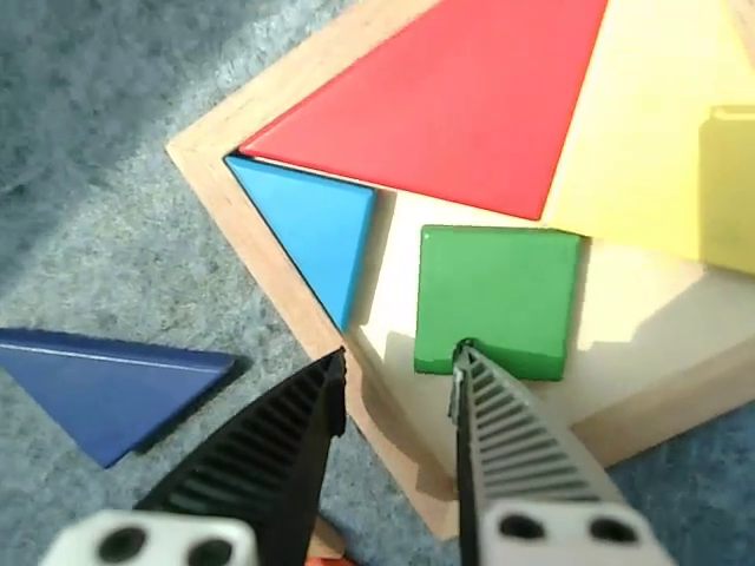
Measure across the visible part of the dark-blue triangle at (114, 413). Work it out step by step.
Real size: about 3.4 cm
Endpoints: (108, 468), (124, 341)
Size in the image = sqrt((124 - 108)^2 + (468 - 341)^2) = 128 px
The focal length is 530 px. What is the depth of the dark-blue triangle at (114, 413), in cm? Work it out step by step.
Depth = focal length * real size / size in the image = 530 * 3.4 / 128 = 14.1 cm
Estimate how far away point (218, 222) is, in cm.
12.3
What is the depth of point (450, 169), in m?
0.11
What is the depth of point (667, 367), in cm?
12.7
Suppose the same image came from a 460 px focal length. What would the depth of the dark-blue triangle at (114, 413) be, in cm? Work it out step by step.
Depth = focal length * real size / size in the image = 460 * 3.4 / 128 = 12.2 cm
